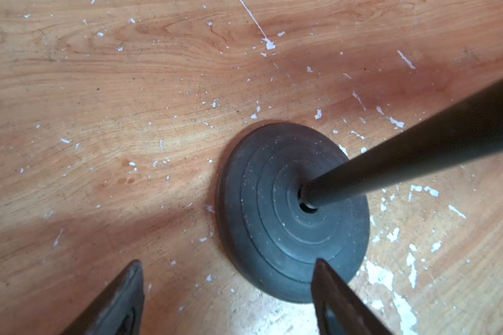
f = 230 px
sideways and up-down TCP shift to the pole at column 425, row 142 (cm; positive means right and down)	5.6, -5.9
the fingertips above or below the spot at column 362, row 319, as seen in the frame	above
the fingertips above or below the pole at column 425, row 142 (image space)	below
